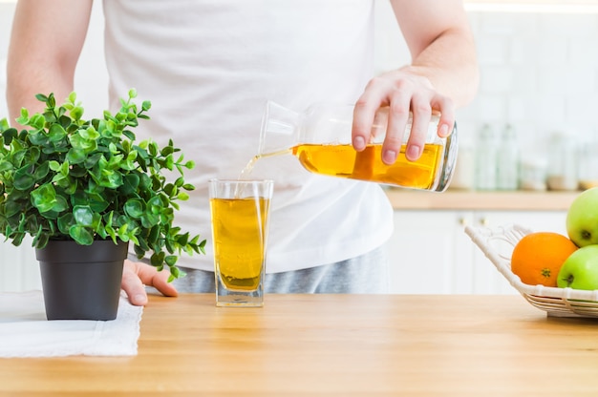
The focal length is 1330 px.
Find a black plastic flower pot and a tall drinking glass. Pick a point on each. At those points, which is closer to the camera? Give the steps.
Black plastic flower pot: pixel (81, 279), depth ~ 139.8 cm
Tall drinking glass: pixel (240, 239), depth ~ 154.0 cm
Comparison: 139.8 < 154.0
Closer: black plastic flower pot
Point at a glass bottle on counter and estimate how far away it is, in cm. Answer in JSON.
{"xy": [486, 158], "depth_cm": 363.2}
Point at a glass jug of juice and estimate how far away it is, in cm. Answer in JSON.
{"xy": [338, 150], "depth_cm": 154.0}
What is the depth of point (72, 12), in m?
2.016
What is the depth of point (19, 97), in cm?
197.7
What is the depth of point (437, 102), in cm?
150.6
